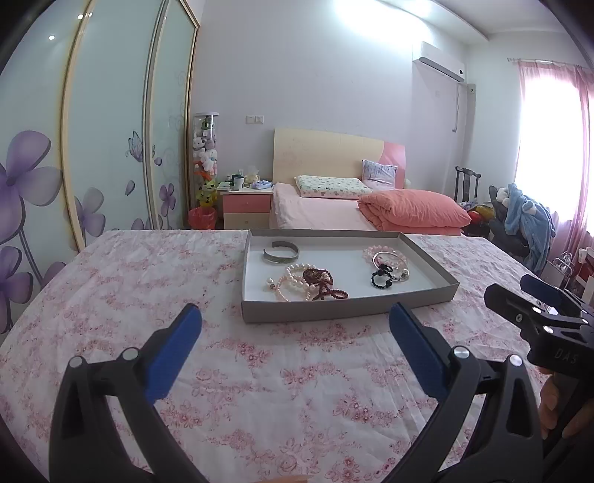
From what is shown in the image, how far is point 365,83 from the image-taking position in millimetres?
1951

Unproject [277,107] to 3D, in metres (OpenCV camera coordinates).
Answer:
(-0.185, -1.338, 1.974)

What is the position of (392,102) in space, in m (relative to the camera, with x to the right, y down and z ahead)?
(1.103, -1.590, 2.075)

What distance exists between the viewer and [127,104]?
84.6cm

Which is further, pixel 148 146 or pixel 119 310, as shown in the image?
pixel 148 146

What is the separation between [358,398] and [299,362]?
0.07m

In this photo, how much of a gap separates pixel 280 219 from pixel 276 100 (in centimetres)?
132.6

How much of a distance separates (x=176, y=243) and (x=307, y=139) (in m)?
2.00

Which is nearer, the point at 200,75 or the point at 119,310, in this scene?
the point at 119,310

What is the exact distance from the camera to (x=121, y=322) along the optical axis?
0.22 metres

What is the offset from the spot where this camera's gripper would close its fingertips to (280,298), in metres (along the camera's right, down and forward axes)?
(-0.020, 0.040, 0.169)

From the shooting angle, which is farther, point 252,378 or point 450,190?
point 450,190

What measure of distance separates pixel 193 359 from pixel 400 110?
9.375 ft

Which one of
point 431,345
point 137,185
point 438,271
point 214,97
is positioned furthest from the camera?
point 214,97

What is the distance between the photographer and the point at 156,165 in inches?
53.56

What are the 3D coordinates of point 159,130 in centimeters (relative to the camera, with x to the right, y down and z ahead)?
(-100.4, -81.8, 130.3)

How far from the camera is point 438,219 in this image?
48.78 inches

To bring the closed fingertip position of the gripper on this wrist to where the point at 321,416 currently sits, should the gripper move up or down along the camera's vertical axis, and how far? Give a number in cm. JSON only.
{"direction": "down", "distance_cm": 11.7}

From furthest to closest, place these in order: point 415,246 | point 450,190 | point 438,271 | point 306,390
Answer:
point 450,190
point 415,246
point 438,271
point 306,390

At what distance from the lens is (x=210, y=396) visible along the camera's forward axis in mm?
162

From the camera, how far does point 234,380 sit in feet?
0.60

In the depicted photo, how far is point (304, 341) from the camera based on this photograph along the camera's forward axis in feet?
0.78

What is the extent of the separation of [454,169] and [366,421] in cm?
344.7

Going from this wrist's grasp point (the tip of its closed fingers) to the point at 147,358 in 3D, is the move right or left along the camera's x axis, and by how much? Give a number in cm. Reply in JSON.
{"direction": "left", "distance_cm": 5.2}

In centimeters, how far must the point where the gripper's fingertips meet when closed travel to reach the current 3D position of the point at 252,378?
11.9

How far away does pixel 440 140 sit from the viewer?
234.2 centimetres

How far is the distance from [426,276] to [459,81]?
345.6cm
